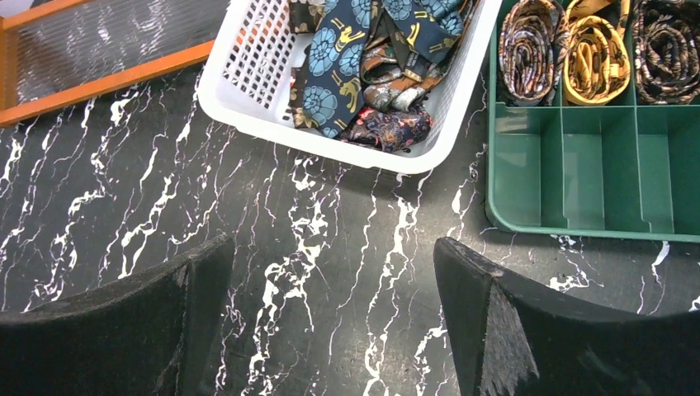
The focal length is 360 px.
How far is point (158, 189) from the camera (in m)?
0.48
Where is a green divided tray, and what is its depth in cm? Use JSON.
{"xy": [593, 176], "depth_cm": 36.2}
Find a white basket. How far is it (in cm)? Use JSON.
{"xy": [258, 49], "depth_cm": 41.1}
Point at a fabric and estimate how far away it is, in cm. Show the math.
Pixel: (533, 39)
Edges: (498, 53), (565, 53)
Size in pixels = 565 - 498 = 67 px
Physical size ≈ 5.8 cm
Depth = focal length × physical size / size in pixels = 360 × 5.8 / 67 = 31.2 cm
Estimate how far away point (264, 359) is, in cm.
40.7
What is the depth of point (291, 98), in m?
0.44
